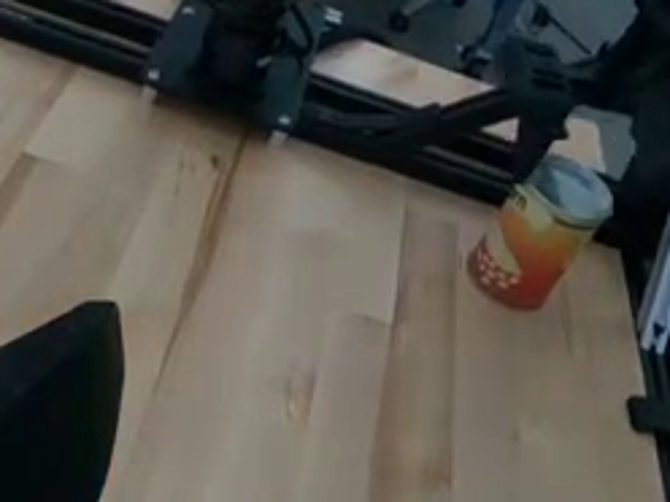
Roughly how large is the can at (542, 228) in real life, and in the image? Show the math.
Physical span ~ 11.5 cm
Opposite edges: (493, 295), (588, 167)
Span in the image = sqrt((588 - 493)**2 + (295 - 167)**2) = 159 px
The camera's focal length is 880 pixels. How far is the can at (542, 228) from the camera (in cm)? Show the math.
Depth = focal length * physical span / span in the image = 880 * 11.5 / 159 = 63.6 cm
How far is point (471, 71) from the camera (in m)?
2.546
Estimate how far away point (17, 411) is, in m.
0.076
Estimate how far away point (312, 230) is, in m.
0.646
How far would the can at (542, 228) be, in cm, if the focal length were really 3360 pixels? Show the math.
Depth = focal length * physical span / span in the image = 3360 * 11.5 / 159 = 243.0 cm
